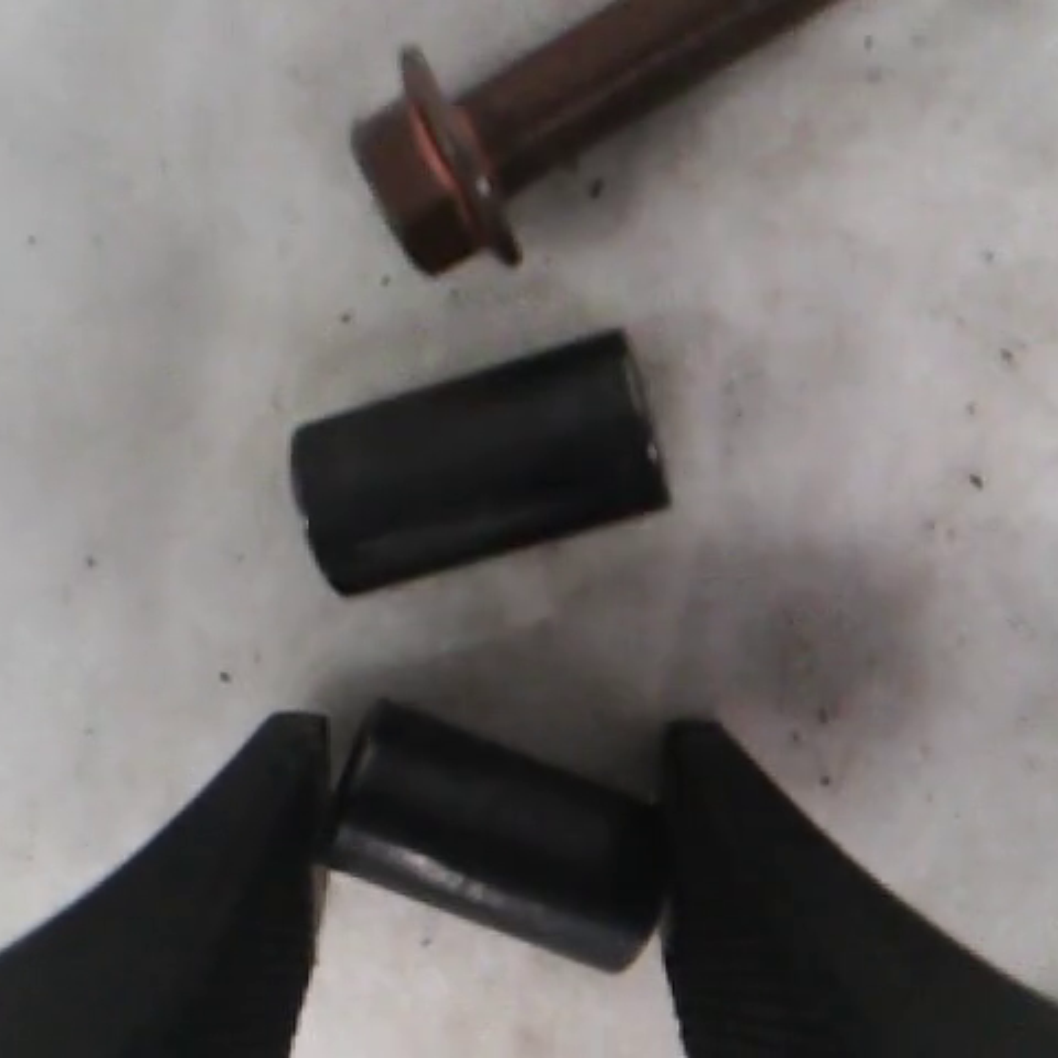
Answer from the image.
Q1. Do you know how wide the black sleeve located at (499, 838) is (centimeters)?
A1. Around 1.6cm across.

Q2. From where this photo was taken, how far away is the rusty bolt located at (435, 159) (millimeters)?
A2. Around 91mm.

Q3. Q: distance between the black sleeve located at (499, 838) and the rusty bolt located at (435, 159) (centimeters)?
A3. Somewhere around 6.4cm.

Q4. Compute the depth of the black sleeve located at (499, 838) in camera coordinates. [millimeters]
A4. About 106mm from the camera.

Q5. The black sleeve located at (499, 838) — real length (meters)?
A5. Roughly 0.034m at its longest.

